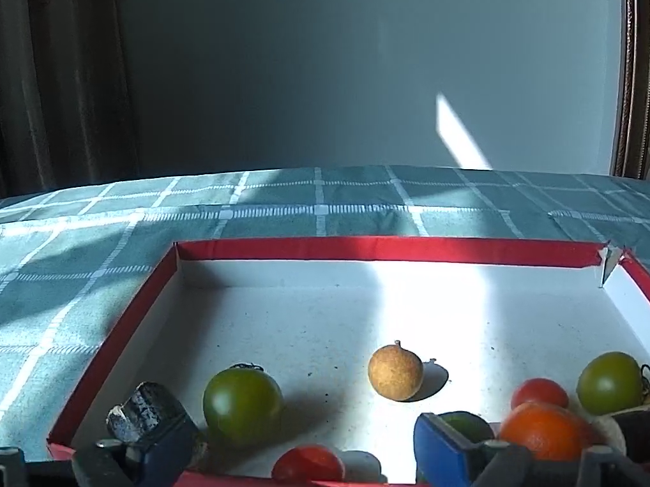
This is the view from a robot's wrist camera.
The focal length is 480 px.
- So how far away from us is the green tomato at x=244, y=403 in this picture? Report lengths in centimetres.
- Roughly 19.0 cm from the viewpoint.
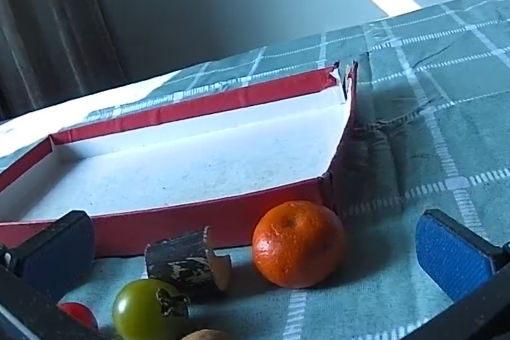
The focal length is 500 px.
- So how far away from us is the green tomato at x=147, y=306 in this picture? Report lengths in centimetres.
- Roughly 20.0 cm from the viewpoint.
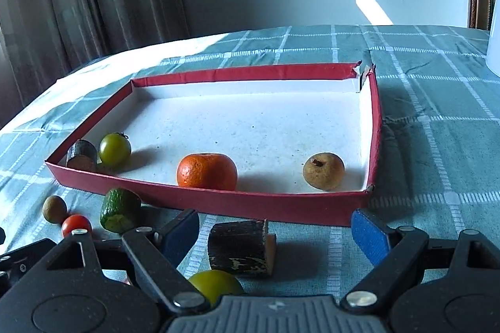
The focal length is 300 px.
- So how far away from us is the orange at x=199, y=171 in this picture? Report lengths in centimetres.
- Roughly 19.7 cm from the viewpoint.
